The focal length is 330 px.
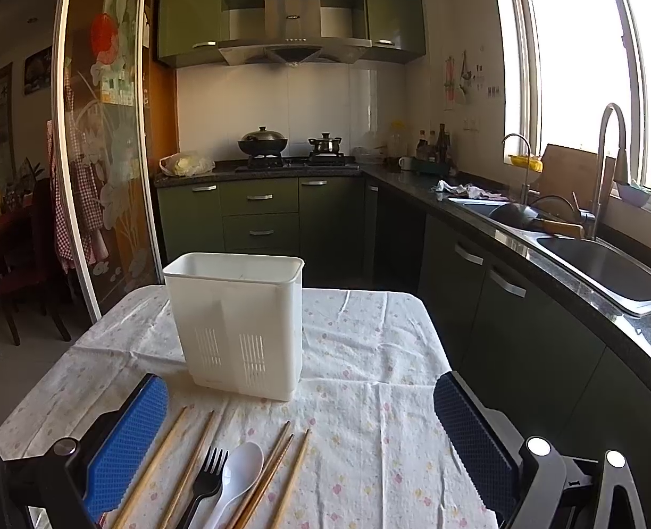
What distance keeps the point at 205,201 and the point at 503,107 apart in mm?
1747

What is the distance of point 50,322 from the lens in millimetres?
1647

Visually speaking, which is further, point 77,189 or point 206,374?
point 77,189

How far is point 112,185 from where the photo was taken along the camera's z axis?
1.302 meters

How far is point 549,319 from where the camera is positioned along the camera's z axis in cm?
51.2

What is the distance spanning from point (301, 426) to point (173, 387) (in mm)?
174

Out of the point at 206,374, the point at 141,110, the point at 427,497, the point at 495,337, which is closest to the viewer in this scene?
the point at 427,497

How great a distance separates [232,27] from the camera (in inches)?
75.29

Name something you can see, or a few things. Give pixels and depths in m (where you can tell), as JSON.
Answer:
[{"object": "white slotted utensil holder", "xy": [239, 325], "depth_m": 0.317}, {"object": "glass sliding door", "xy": [107, 149]}, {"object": "white spoon", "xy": [223, 509], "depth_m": 0.218}, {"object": "small table", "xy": [368, 341], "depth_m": 0.474}, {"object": "sink counter", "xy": [607, 277]}, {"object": "black plastic fork", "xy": [190, 509], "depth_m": 0.209}]

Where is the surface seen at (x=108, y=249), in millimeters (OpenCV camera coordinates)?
(-990, -88, 1271)

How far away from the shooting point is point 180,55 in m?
1.666

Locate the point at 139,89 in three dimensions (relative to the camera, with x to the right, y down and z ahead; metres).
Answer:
(-1.035, -1.040, 1.465)

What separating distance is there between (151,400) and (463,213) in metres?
0.990

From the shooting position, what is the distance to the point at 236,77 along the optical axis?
6.813 feet

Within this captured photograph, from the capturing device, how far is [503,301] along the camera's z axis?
67.4 centimetres

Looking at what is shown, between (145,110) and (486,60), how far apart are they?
195.8 centimetres

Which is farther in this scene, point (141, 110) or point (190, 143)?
point (190, 143)

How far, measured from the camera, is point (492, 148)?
1.468 m
